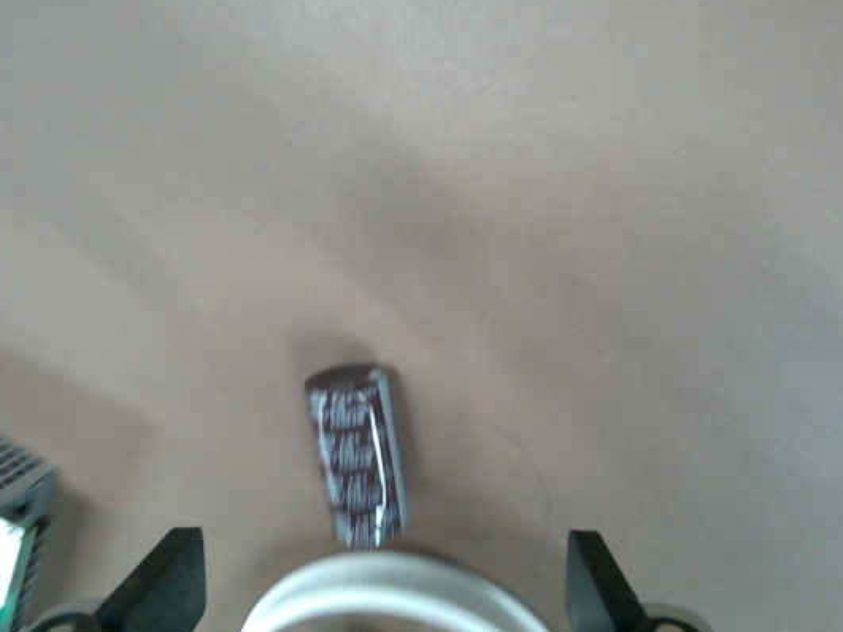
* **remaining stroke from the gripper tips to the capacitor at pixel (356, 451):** 5 centimeters
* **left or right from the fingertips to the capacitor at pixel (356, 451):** left
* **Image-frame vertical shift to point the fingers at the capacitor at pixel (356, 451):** up
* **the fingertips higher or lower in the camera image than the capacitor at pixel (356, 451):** lower
